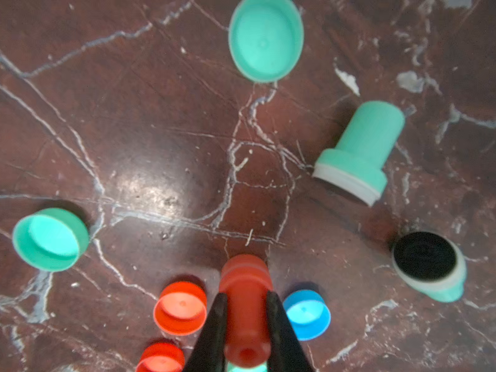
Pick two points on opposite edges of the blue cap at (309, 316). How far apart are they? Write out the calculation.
Actual size ≈ 2.8 cm
Edges: (297, 291), (319, 335)
Apparent size = √((319 − 297)² + (335 − 291)²) = 49 px
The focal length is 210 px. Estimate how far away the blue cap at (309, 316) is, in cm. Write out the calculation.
Distance = focal length × actual size ÷ apparent size = 210 × 2.8 ÷ 49 = 12.0 cm
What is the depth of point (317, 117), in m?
0.09
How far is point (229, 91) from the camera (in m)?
0.09
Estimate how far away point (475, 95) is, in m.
0.09
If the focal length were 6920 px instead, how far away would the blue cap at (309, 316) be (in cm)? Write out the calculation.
Distance = focal length × actual size ÷ apparent size = 6920 × 2.8 ÷ 49 = 395.4 cm
